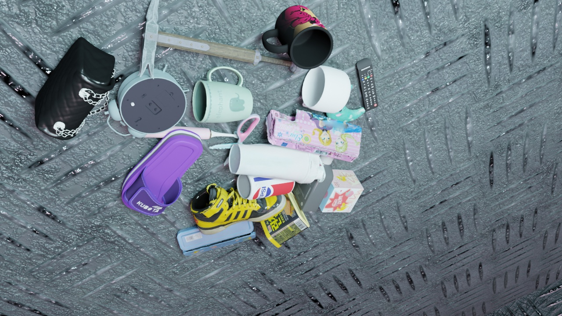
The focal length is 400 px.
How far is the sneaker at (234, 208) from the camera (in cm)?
100.3
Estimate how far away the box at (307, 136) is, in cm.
91.4
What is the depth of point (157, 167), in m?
0.835
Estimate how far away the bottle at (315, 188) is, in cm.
103.3
